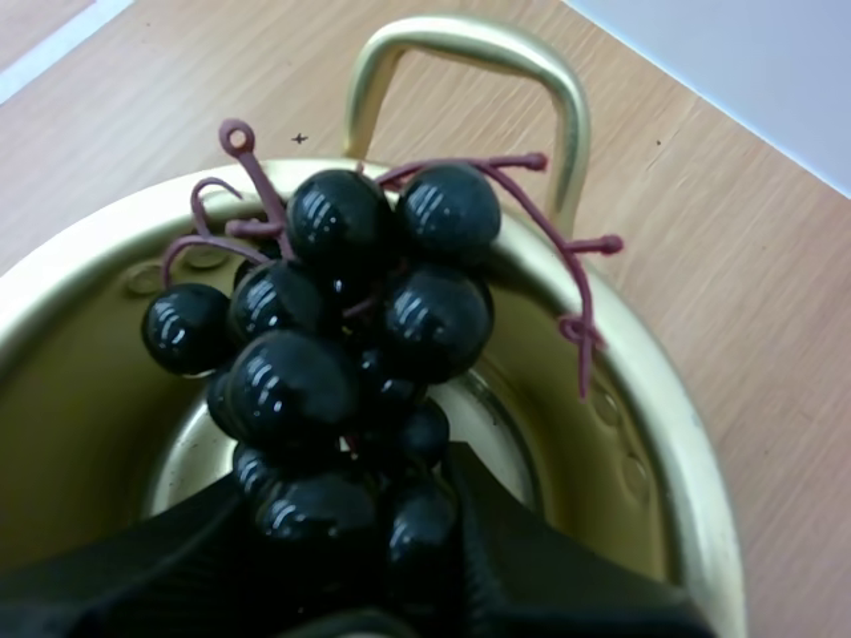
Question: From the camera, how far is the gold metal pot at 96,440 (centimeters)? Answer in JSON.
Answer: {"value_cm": 13.6}

